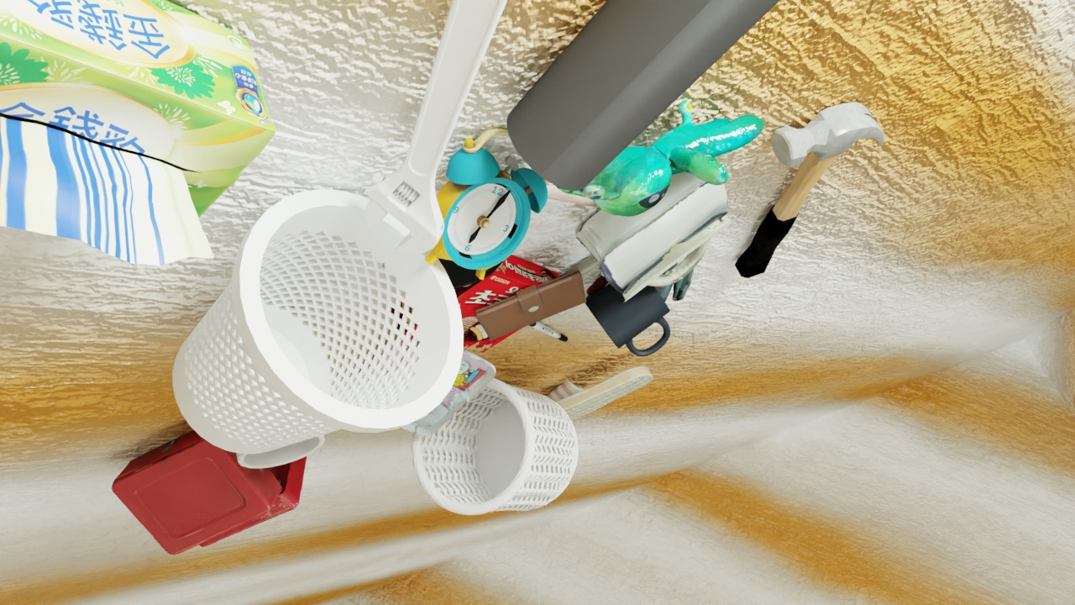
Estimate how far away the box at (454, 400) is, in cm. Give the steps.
Opposite edges: (481, 356), (417, 434)
True size ≈ 12.7 cm
Size in pixels = √((481 − 417)² + (434 − 356)²) = 101 px
Focal length ≈ 770 px
Depth = focal length × true size / size in pixels = 770 × 12.7 / 101 = 96.8 cm
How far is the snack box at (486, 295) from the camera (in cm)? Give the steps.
Opposite edges: (449, 273), (559, 274)
True size ≈ 12.3 cm
Size in pixels = √((559 − 449)² + (274 − 273)²) = 110 px
Depth = focal length × true size / size in pixels = 770 × 12.3 / 110 = 86.1 cm
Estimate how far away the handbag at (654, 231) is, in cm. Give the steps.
Opposite edges: (589, 253), (726, 190)
True size ≈ 15.9 cm
Size in pixels = √((726 − 589)² + (253 − 190)²) = 151 px
Depth = focal length × true size / size in pixels = 770 × 15.9 / 151 = 81.1 cm
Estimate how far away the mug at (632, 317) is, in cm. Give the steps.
Opposite edges: (589, 309), (669, 309)
True size ≈ 9.8 cm
Size in pixels = 669 − 589 = 80 px
Depth = focal length × true size / size in pixels = 770 × 9.8 / 80 = 94.3 cm
